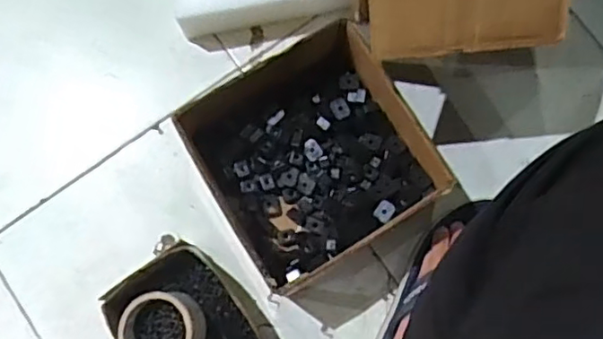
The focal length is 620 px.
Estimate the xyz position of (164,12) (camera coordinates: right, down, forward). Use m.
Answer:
(-0.182, -0.209, 0.825)

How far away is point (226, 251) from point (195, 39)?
28.3cm

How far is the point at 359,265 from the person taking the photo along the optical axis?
2.516 ft

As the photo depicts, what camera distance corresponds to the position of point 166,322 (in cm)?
72.4

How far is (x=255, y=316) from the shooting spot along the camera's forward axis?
30.19 inches

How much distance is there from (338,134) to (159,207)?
0.247 m

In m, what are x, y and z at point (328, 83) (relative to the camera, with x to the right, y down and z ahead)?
(0.034, -0.106, 0.771)

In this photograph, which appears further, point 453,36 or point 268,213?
point 268,213

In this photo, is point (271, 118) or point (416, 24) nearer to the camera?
point (416, 24)

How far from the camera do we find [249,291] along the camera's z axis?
0.770 metres

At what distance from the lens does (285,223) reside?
0.760 metres

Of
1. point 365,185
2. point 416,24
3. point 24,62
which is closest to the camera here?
point 416,24

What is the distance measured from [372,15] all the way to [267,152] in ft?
0.727

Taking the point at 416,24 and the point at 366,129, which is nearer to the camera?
the point at 416,24

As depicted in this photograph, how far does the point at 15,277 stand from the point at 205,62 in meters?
0.365

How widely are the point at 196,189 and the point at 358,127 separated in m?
0.218

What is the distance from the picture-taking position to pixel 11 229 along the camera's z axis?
79.3cm

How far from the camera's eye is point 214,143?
2.420 feet

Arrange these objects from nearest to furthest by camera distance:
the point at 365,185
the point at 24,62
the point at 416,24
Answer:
the point at 416,24 → the point at 365,185 → the point at 24,62

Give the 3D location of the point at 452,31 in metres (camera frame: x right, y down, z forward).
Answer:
(0.151, -0.137, 0.619)

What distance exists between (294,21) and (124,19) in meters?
0.228

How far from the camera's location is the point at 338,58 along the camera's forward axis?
2.525 ft

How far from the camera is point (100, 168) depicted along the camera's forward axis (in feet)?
2.626
